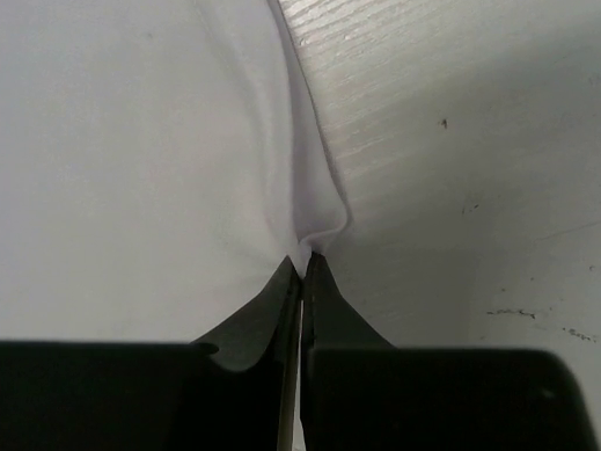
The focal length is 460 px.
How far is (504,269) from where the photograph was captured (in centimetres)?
13.9

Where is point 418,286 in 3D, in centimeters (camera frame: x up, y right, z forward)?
(-2.0, 3.9, 14.7)

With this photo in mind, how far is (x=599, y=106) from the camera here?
0.118 metres

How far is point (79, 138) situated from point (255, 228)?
2.53 inches

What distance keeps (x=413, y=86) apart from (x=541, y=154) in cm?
4.2

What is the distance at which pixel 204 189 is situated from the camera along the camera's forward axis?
0.148 meters

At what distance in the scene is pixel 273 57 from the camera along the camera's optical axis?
129 millimetres

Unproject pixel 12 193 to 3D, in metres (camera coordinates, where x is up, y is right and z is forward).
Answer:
(0.011, -0.100, 0.162)

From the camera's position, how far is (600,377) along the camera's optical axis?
0.480ft

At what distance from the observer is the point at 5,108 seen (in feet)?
0.495

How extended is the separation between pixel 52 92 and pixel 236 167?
0.207ft

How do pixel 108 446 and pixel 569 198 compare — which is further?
pixel 569 198

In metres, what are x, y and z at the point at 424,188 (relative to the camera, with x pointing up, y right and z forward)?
(0.011, 0.037, 0.135)

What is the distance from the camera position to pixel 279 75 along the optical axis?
0.131 metres

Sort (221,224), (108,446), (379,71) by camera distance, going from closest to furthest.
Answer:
(108,446) < (379,71) < (221,224)

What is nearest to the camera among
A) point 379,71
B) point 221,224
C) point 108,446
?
point 108,446

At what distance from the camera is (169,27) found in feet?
0.433

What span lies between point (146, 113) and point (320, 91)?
5.5 centimetres

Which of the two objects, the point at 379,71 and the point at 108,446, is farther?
the point at 379,71

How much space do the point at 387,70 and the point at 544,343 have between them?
0.102m

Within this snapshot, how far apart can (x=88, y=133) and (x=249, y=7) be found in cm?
6.6

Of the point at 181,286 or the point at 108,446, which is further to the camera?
the point at 181,286

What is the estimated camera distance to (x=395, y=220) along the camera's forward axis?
140 millimetres
